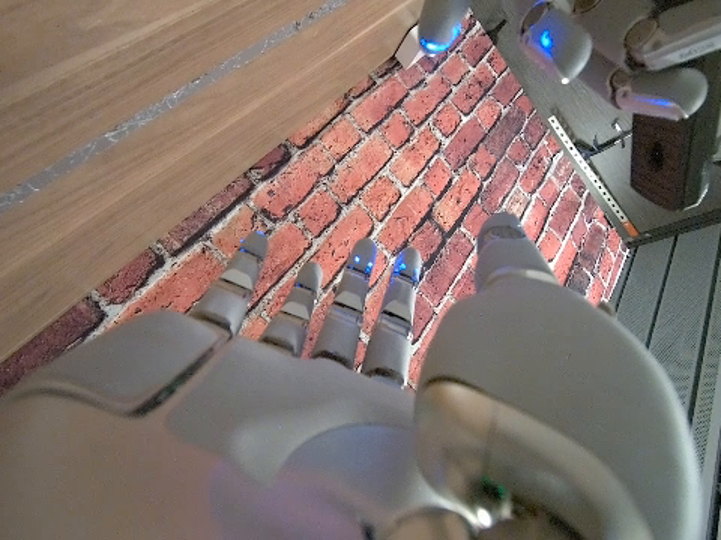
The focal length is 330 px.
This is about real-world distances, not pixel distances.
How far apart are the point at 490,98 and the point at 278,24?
74.3 centimetres

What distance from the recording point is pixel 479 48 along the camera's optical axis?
928 millimetres

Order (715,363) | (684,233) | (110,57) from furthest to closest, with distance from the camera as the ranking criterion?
(684,233) > (715,363) > (110,57)

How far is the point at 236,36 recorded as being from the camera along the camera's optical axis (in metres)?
0.316

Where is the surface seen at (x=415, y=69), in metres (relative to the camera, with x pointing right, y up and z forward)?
(0.135, 0.454, 0.838)

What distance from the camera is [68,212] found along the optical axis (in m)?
0.307

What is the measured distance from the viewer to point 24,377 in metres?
0.418

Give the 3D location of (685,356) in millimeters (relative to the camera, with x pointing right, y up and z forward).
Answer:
(1307, -322, 1332)

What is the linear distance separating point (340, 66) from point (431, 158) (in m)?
0.295

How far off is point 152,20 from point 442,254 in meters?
0.606

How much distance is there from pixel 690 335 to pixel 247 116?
1.838 meters

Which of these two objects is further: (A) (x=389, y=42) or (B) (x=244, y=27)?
(A) (x=389, y=42)

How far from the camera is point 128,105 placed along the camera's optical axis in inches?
10.73

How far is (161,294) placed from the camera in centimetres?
49.8

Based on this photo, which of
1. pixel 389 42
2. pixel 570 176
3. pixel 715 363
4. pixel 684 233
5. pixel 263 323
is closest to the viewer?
pixel 263 323

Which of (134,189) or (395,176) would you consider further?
(395,176)

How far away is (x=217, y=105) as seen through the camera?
0.372 m

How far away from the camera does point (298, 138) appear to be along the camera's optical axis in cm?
65.5

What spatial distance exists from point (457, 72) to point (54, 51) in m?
0.896

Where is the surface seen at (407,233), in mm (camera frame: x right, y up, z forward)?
(100, 71, 708)

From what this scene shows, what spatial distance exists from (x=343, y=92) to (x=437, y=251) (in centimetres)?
36.6

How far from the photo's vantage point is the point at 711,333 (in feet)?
4.350

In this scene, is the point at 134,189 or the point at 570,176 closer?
the point at 134,189
